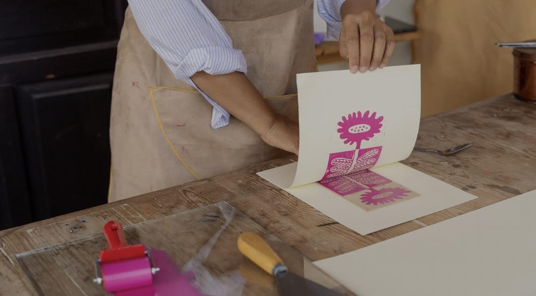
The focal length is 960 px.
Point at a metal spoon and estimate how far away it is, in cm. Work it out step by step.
Position in the image: (446, 151)
Opposite edges: (414, 150), (472, 145)
Apparent span = sqrt((472 - 414)^2 + (150 - 145)^2) = 58 px
Actual span ≈ 14.8 cm
Distance = focal length * actual span / apparent span = 960 * 14.8 / 58 = 245.0 cm
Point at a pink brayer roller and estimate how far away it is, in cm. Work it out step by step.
Position in the image: (122, 262)
Opposite edges: (104, 224), (135, 287)
Apparent span = sqrt((135 - 104)^2 + (287 - 224)^2) = 70 px
Actual span ≈ 13.2 cm
Distance = focal length * actual span / apparent span = 960 * 13.2 / 70 = 181.0 cm
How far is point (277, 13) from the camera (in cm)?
251.7
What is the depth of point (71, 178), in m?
3.582
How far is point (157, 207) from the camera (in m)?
2.110
